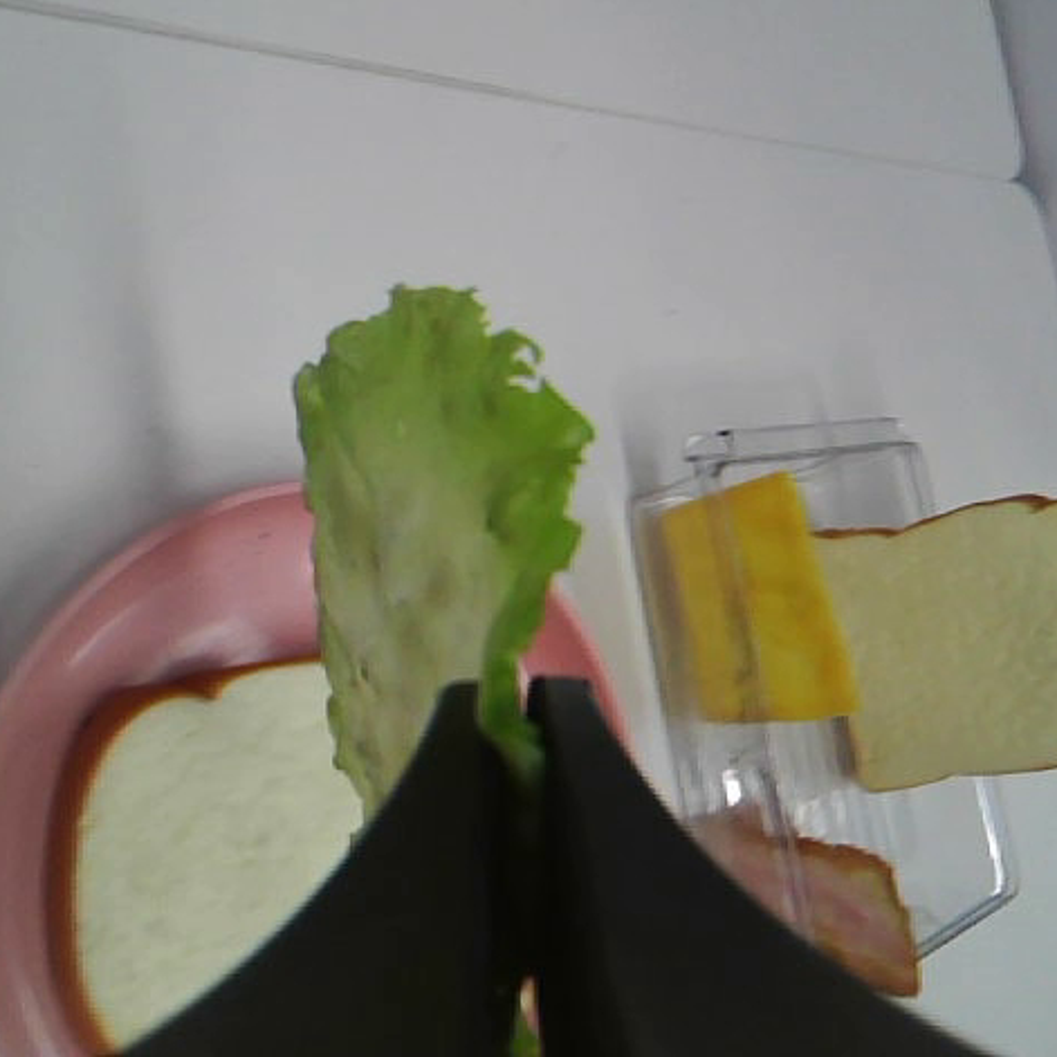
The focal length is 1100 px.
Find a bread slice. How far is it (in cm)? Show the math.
Position in the image: (1019, 629)
Endpoints: (994, 504), (1041, 769)
Span in pixels = sqrt((1041 - 994)^2 + (769 - 504)^2) = 269 px
Actual span: about 10.1 cm
Depth = focal length * actual span / span in pixels = 1100 * 10.1 / 269 = 41.3 cm
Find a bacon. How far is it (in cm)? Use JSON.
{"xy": [860, 923], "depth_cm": 34.3}
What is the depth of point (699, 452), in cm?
39.5
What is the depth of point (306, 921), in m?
0.075
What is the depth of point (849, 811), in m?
0.469
